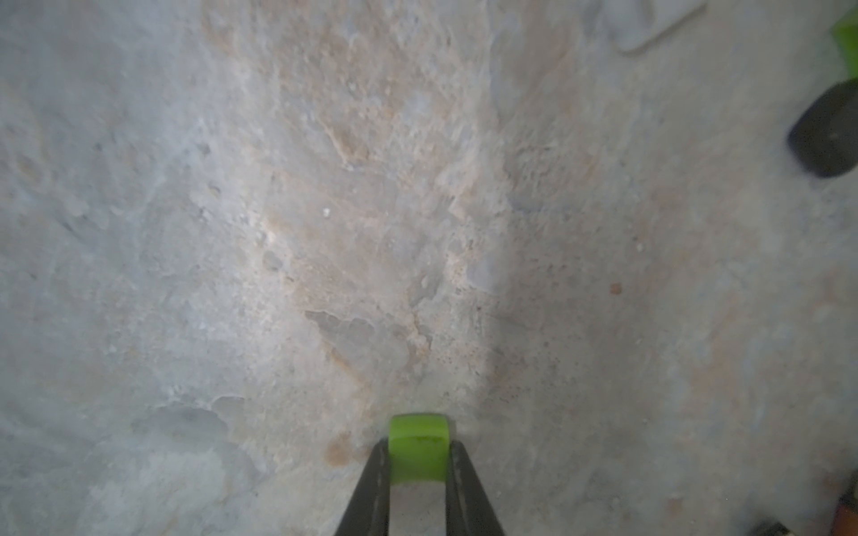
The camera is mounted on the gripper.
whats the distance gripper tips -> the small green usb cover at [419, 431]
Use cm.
About 1.3 centimeters.
